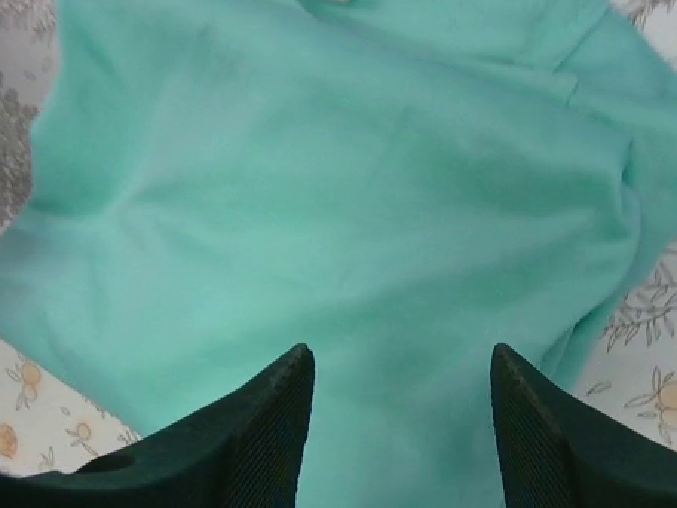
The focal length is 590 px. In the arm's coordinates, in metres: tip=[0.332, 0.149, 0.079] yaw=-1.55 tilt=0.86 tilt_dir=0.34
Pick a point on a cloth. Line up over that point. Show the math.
Cloth: at (437, 167)
Going straight down, the gripper lands at: (441, 335)
Offset right in the image: about -0.001 m
Offset up in the image: about 0.052 m
Image right, in the arm's axes = (cos(yaw), sin(yaw)) = (cos(-1.55), sin(-1.55)) = (0.021, -1.000)
Image up, in the arm's axes = (-sin(yaw), cos(yaw)) = (1.000, 0.021)
Move = offset right * image right + offset up * image up = -0.001 * (0.021, -1.000) + 0.052 * (1.000, 0.021) = (0.052, 0.002) m
Goal = tip + move = (0.332, 0.149) + (0.052, 0.002) = (0.384, 0.151) m
Length of the move = sqrt(0.052^2 + 0.002^2) = 0.052 m
Lined up before the move (within 0.02 m)? 0.052 >= 0.02, so no
